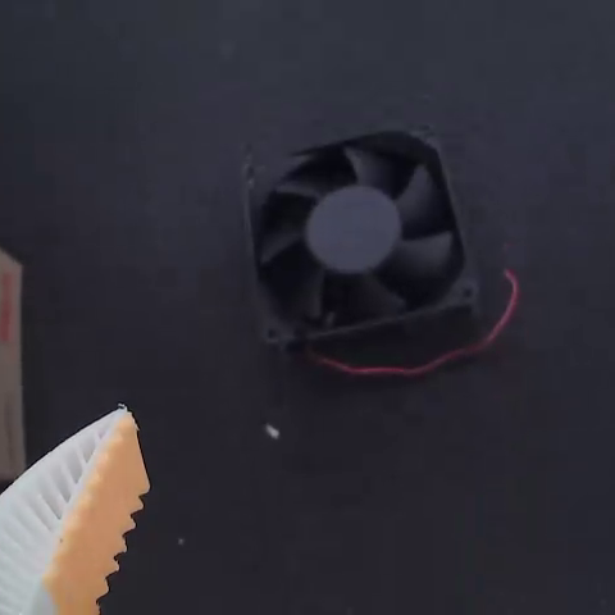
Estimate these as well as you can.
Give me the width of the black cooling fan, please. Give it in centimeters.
approximately 9.3 cm
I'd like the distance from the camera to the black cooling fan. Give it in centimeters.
approximately 30.8 cm
